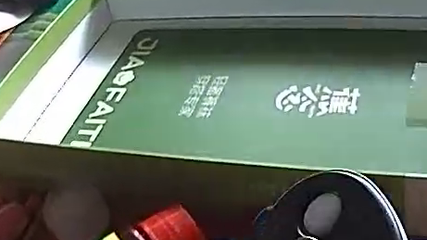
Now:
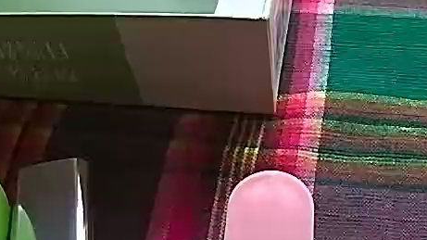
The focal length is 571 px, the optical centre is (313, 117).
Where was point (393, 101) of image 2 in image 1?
out of view
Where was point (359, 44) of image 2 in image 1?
out of view
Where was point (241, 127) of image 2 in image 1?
out of view
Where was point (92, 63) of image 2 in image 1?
hidden
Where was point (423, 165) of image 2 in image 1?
out of view
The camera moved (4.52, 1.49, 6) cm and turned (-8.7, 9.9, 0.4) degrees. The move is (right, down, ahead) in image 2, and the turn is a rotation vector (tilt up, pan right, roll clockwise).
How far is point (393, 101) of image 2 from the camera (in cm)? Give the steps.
In image 1: out of view, so can't triangulate
Depth ≈ 15.7 cm
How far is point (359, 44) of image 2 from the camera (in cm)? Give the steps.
In image 1: out of view, so can't triangulate
Depth ≈ 17.1 cm
